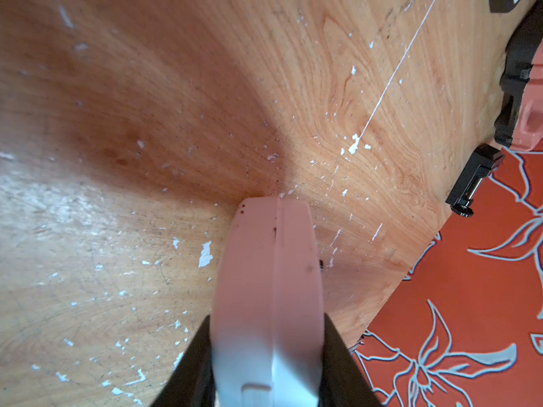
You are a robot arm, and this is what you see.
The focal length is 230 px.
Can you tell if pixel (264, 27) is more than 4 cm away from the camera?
yes
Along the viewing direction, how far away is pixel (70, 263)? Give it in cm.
About 10.2 cm from the camera.
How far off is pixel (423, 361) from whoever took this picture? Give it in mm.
605 mm or so.
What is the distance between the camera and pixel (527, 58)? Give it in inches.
Depth: 10.2 in.
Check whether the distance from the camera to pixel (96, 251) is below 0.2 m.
yes
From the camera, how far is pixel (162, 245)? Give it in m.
Pixel (162, 245) sits about 0.125 m away.
